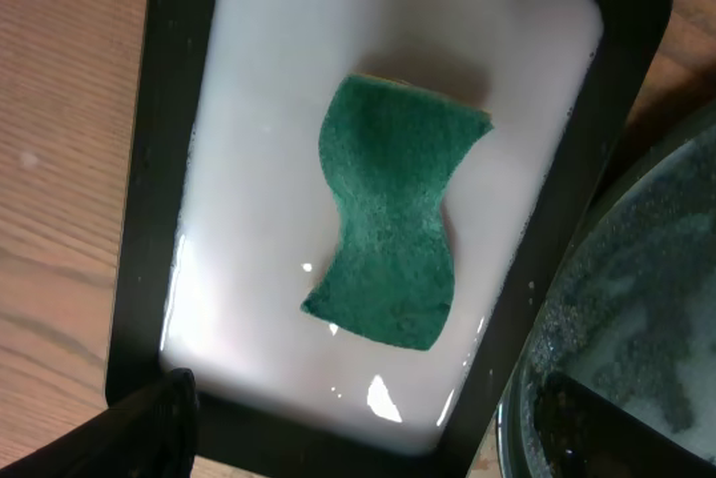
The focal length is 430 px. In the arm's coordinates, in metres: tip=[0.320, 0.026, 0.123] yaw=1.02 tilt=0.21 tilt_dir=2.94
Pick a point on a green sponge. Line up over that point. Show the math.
Green sponge: pixel (390, 215)
Where the gripper would land: (383, 256)
Offset right in the picture ~ 0.002 m
Offset up in the picture ~ 0.019 m
Picture right, in the arm's axes = (cos(yaw), sin(yaw)) = (cos(1.02), sin(1.02)) = (0.523, 0.852)
Picture up, in the arm's axes = (-sin(yaw), cos(yaw)) = (-0.852, 0.523)
Move = offset right * picture right + offset up * picture up = 0.002 * (0.523, 0.852) + 0.019 * (-0.852, 0.523) = (-0.015, 0.012) m
New position = tip + move = (0.320, 0.026) + (-0.015, 0.012) = (0.305, 0.038) m
Distance to move = sqrt((-0.015)**2 + 0.012**2) = 0.019 m
Lined up before the move (within 0.02 m)? 0.019 < 0.02, so yes
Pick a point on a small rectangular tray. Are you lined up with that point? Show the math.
Small rectangular tray: pixel (153, 200)
Where the gripper would land: (383, 256)
Offset right in the picture ~ -0.109 m
Offset up in the picture ~ 0.022 m
Picture right, in the arm's axes = (cos(yaw), sin(yaw)) = (cos(1.02), sin(1.02)) = (0.523, 0.852)
Picture up, in the arm's axes = (-sin(yaw), cos(yaw)) = (-0.852, 0.523)
Move = offset right * picture right + offset up * picture up = -0.109 * (0.523, 0.852) + 0.022 * (-0.852, 0.523) = (-0.076, -0.081) m
New position = tip + move = (0.320, 0.026) + (-0.076, -0.081) = (0.244, -0.055) m
Distance to move = sqrt((-0.076)**2 + (-0.081)**2) = 0.111 m
Lined up (within 0.02 m)? 0.111 >= 0.02, so no
